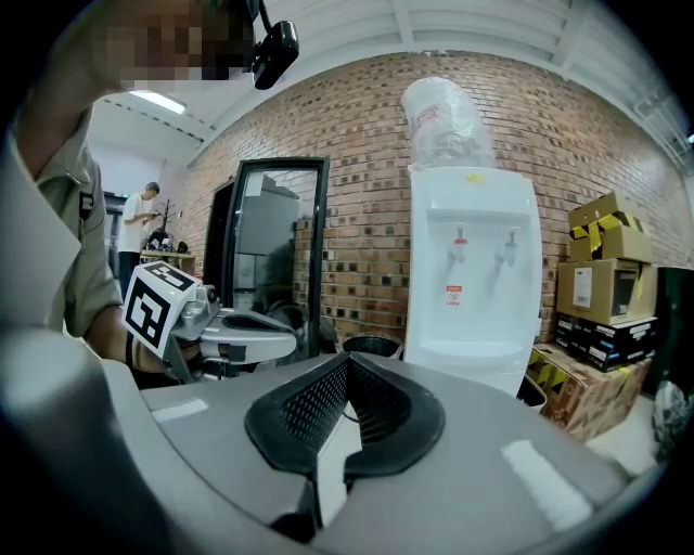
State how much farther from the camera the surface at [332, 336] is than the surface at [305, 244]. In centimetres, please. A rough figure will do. 22 centimetres
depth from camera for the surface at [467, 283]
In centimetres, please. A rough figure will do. 31 centimetres
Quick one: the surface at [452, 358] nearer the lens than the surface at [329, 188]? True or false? true
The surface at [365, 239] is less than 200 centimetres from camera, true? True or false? true
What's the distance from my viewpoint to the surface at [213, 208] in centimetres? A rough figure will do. 75 centimetres
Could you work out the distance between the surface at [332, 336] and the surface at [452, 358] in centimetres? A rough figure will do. 61 centimetres
